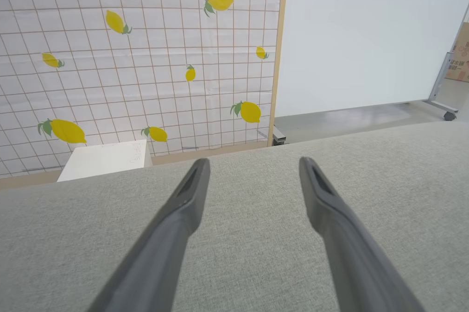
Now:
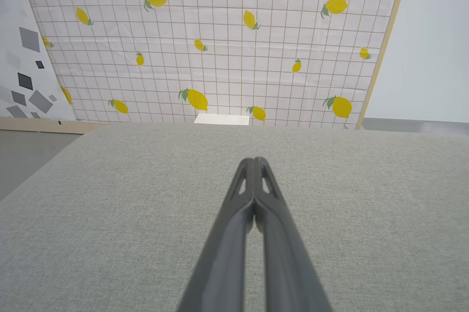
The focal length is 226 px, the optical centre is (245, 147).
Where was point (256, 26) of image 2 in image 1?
[126, 30]
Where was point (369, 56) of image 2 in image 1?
[266, 55]
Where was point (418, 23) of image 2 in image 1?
[306, 17]
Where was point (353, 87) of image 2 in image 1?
[257, 89]
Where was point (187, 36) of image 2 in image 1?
[29, 50]
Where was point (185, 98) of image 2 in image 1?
[49, 132]
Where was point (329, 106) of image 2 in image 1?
[237, 113]
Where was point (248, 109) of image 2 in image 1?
[143, 131]
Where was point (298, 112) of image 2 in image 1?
[205, 125]
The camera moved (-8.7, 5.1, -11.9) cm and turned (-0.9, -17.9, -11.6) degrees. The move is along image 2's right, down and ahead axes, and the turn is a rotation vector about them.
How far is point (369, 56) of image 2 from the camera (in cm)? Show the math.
Match in image 1: (266, 55)
Lens distortion: small
Without the rotation = (266, 55) rotated by (0.9, 17.9, 11.6) degrees = (363, 56)
Parallax in x = 363 − 369 = -6 px, too small to triangulate
Estimated depth ≈ 78.5 cm
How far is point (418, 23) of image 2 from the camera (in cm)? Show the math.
Match in image 1: (306, 17)
Lens distortion: too large to triangulate
Estimated depth ≈ 85.9 cm
